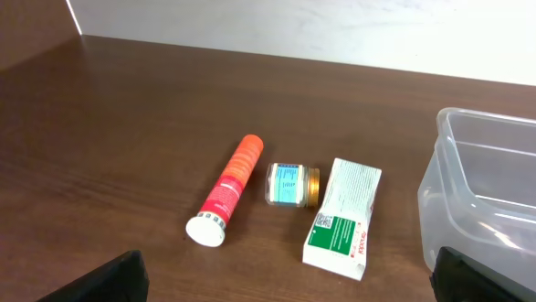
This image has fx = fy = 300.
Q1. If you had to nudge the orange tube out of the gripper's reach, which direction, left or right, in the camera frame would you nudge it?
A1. left

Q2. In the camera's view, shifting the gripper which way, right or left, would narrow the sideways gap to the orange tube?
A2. left

